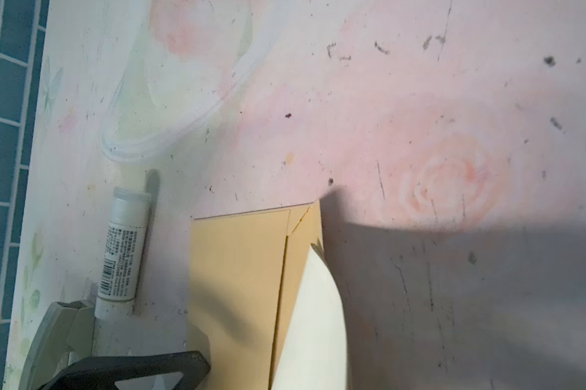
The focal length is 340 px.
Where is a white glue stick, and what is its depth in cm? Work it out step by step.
Location: (131, 203)
Edges: (113, 315), (133, 191)
Size in pixels = sqrt((133 - 113)^2 + (315 - 191)^2) = 126 px
Physical size: about 9.2 cm
Depth = focal length * physical size / size in pixels = 340 * 9.2 / 126 = 24.8 cm
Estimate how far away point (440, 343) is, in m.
0.127
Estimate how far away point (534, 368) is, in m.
0.109
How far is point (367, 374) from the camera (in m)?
0.144
